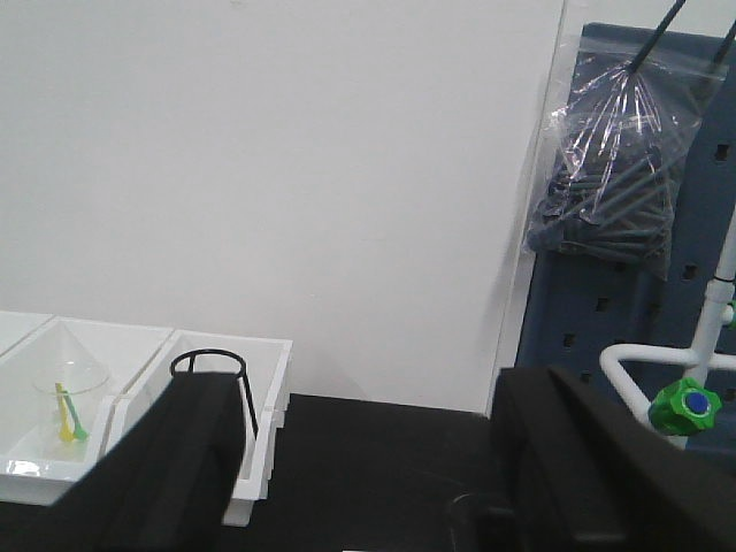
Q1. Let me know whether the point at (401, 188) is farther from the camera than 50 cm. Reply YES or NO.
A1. YES.

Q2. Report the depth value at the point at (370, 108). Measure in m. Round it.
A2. 0.74 m from the camera.

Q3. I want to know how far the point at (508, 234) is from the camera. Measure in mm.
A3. The camera is 781 mm from the point at (508, 234).

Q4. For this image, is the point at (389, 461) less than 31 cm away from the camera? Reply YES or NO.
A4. NO.

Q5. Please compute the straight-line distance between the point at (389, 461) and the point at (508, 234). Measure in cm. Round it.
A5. I'd say 34 cm.

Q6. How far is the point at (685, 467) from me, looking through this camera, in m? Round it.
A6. Somewhere near 0.08 m.

